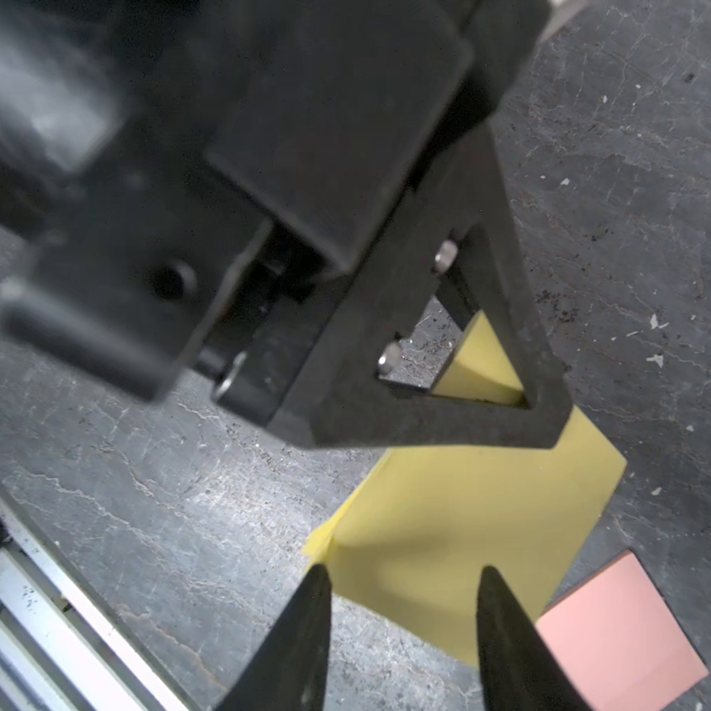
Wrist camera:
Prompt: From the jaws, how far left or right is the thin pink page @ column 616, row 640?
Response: right 128 mm

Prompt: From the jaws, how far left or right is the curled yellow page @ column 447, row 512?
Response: right 9 mm

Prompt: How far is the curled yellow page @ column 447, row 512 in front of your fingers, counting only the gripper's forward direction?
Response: 14 mm

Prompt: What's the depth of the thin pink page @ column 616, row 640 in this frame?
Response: 247 mm

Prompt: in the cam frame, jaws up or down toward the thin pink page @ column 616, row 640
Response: down

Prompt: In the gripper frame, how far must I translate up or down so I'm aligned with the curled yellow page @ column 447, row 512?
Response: up 7 mm

